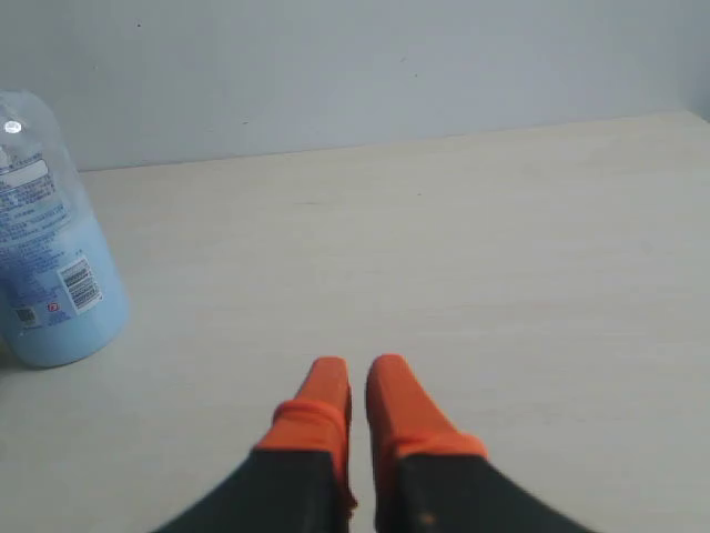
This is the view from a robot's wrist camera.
what is distance of the bottle seen at (50, 268) to the camera
Options: 36.0 cm | 9.4 cm | 18.4 cm

36.0 cm

how about the spot at pixel (103, 463), is it farther than 20 cm from the camera
Options: Yes | No

Yes

Of the two, the spot at pixel (670, 409) and the spot at pixel (358, 302), which is closest to the camera?
Options: the spot at pixel (358, 302) | the spot at pixel (670, 409)

the spot at pixel (670, 409)

Which one is closer up, the spot at pixel (422, 44) or the spot at pixel (668, 259)?
Options: the spot at pixel (422, 44) | the spot at pixel (668, 259)

the spot at pixel (668, 259)

